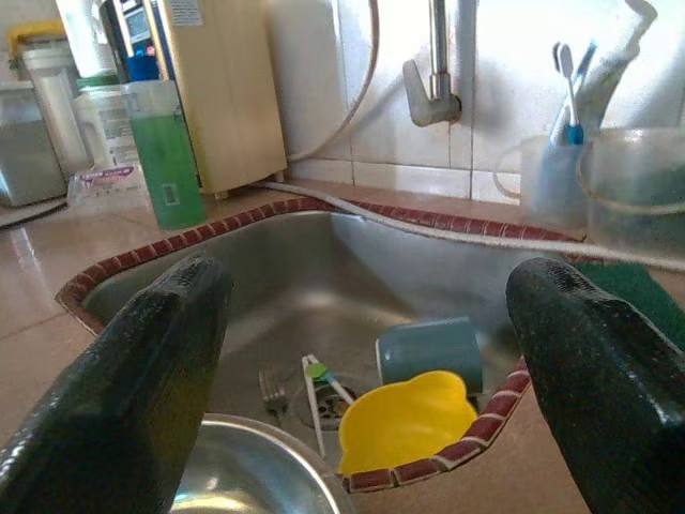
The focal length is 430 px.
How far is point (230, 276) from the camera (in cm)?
9.9
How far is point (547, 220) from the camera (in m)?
0.418
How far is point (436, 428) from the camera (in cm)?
36.5
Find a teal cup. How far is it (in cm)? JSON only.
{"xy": [429, 348], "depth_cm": 41.1}
